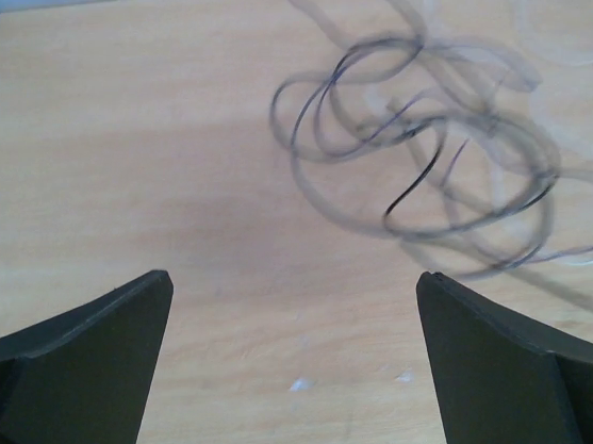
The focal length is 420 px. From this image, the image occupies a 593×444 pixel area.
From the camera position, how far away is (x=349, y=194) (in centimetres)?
31.2

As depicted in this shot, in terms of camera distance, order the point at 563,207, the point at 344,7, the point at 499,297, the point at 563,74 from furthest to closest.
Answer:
the point at 344,7 → the point at 563,74 → the point at 563,207 → the point at 499,297

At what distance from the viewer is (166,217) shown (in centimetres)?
31.4

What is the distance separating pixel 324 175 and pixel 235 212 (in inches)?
2.86

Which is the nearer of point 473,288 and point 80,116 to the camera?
point 473,288

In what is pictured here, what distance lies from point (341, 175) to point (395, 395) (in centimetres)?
15.9

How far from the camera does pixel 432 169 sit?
316 mm

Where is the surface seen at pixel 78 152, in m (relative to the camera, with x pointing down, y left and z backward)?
(-0.058, 0.182, -0.345)

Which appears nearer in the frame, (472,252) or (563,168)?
(472,252)

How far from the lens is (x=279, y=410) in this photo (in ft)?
0.827

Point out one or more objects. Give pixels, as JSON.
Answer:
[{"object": "wires", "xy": [429, 154]}]

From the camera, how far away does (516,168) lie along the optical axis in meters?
0.311

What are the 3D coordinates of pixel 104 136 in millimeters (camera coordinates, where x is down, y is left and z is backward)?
(-72, 162, -350)

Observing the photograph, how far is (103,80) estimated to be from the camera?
0.378 m

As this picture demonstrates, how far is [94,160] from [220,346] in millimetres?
190

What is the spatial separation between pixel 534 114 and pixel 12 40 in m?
0.482

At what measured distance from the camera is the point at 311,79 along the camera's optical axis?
360 millimetres

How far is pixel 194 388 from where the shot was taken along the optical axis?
26.1 cm
